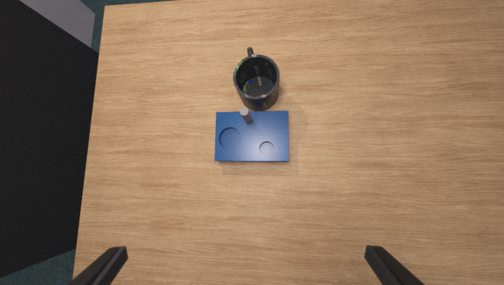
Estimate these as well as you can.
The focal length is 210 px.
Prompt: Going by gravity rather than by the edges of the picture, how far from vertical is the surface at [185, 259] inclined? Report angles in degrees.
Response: 90 degrees

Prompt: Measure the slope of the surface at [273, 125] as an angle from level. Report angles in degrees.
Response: 0 degrees

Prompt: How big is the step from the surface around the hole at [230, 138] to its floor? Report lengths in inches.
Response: 0.4 in

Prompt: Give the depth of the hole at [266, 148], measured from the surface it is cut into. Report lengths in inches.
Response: 0.5 in

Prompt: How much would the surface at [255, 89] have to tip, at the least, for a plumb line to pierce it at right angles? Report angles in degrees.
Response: 0 degrees

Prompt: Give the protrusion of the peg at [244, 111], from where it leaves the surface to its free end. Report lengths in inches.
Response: 2.4 in

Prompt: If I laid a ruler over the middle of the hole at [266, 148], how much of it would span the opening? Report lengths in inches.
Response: 1.0 in

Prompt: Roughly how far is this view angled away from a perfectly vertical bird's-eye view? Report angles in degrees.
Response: 10 degrees

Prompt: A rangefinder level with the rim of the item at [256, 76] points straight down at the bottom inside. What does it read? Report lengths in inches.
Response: 2.6 in

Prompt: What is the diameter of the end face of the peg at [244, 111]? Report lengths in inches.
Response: 0.5 in

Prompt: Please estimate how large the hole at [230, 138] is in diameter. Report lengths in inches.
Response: 1.5 in

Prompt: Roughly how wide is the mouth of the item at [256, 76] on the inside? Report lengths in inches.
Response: 2.5 in

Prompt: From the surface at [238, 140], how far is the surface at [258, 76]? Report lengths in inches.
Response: 5.0 in

